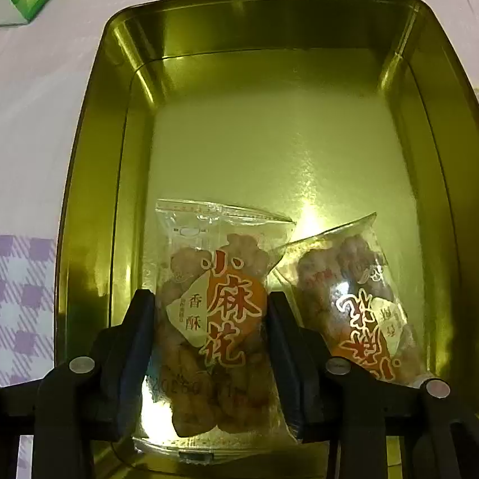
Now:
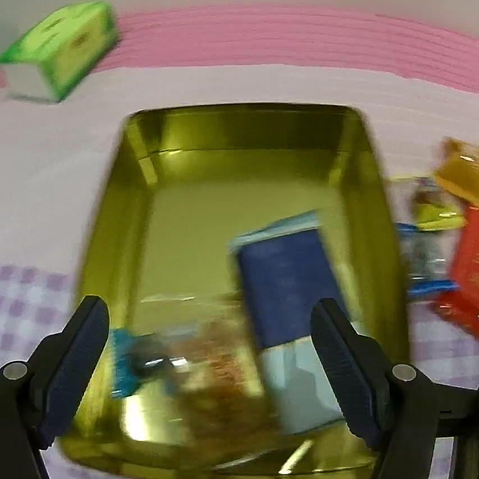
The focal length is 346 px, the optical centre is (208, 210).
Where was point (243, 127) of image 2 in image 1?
[269, 20]
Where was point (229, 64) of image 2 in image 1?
out of view
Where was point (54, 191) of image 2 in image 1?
[27, 130]
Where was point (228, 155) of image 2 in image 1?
[248, 57]
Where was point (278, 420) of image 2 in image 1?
hidden
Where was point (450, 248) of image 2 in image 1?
out of view
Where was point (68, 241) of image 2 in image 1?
[49, 193]
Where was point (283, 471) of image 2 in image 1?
hidden
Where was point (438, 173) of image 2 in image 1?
out of view
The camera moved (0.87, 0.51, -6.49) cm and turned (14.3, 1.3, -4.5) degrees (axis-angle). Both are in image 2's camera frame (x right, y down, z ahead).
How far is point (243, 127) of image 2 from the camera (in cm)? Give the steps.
In image 1: (269, 20)
Lens distortion: too large to triangulate
Estimated depth: about 25.1 cm
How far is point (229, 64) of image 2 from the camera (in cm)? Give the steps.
In image 1: out of view, so can't triangulate
Estimated depth: about 34.0 cm
